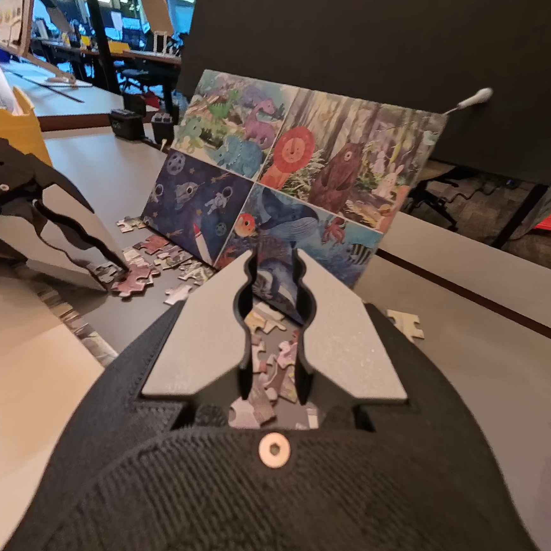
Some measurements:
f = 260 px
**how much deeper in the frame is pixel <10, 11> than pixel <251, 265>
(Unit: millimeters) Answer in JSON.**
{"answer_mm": 710}

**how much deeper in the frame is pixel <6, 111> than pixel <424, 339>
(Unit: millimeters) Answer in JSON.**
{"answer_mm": 116}

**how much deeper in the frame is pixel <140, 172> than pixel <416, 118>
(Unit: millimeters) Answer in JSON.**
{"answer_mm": 279}

